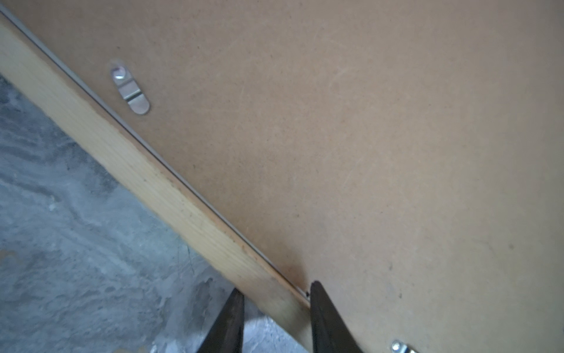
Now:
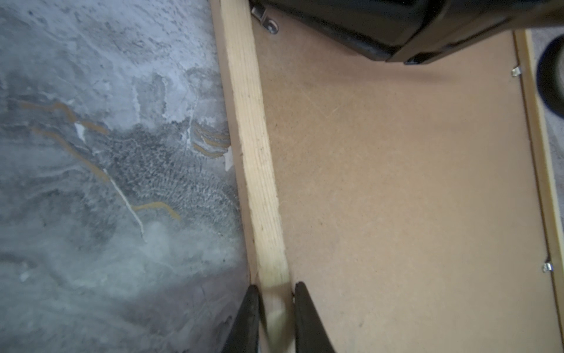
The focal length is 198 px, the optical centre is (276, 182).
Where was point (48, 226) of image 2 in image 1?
[70, 170]
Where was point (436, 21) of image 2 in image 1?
moved
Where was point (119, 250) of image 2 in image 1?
[121, 199]
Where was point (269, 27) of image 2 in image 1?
moved
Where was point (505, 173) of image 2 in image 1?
out of view
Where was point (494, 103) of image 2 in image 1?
out of view
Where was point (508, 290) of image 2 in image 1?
out of view
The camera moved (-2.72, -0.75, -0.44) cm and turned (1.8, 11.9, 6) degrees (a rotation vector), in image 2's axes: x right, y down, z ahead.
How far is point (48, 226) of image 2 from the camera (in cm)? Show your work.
Same point in image 1: (70, 170)
Lens distortion: small
With the camera's turn undone = (70, 170) rotated by (-1.8, -11.9, -6) degrees = (-41, 204)
Disparity in x = -41 − 48 = -89 px
Pixels from centre = -41 − 276 = -317 px
Depth = (focal length × move right − pixels from centre × move ahead) ÷ disparity = (198 × (-2.72) − (-317) × (-0.44)) ÷ (-89) = (-538.56 − 139.48) ÷ (-89) = -678.04 ÷ (-89) = 7.6 cm
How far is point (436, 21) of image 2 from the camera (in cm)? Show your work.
Same point in image 1: it moved, so can't triangulate
Depth ≈ 5.8 cm
